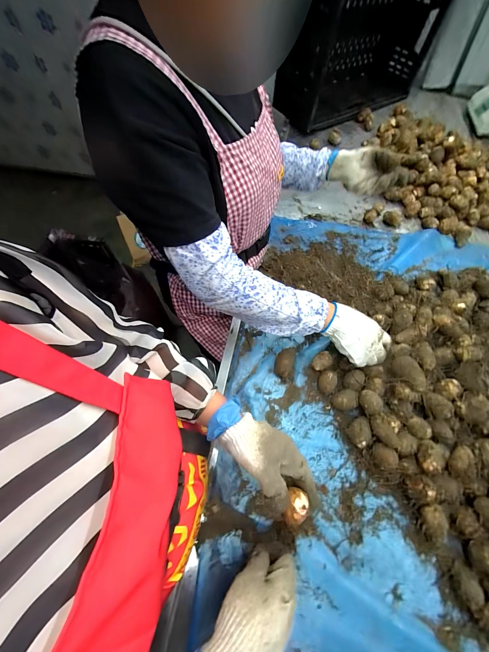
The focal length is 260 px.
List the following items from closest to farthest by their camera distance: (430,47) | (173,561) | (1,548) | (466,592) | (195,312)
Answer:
(1,548) → (173,561) → (466,592) → (195,312) → (430,47)

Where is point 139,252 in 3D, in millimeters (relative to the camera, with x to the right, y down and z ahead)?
(-404, -287, 1016)

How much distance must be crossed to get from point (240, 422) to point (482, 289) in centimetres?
63.6

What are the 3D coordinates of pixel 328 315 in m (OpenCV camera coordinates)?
(0.149, -0.020, 0.459)

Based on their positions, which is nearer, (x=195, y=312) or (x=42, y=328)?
(x=42, y=328)

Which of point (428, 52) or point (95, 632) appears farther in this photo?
point (428, 52)

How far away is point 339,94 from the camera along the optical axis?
46.38 inches

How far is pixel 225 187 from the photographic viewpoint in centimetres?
40.5

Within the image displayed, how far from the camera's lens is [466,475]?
1.341ft

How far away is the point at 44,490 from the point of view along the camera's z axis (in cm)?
17.7

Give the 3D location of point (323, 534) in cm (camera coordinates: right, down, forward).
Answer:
(12.8, 33.5, 42.5)

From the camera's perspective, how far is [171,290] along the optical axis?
0.596 metres

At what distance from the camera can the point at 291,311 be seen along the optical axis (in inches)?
17.53

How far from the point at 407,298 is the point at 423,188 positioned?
43.0cm

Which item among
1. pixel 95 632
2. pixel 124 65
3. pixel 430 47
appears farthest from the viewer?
pixel 430 47

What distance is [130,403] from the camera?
24.4cm

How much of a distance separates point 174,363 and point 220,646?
11.60 inches

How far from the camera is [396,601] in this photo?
38.7 centimetres

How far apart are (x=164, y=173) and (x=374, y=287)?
523 mm

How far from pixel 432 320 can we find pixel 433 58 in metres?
1.289

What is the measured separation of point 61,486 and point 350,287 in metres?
0.624

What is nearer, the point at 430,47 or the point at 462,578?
the point at 462,578

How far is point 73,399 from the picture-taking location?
0.205 metres
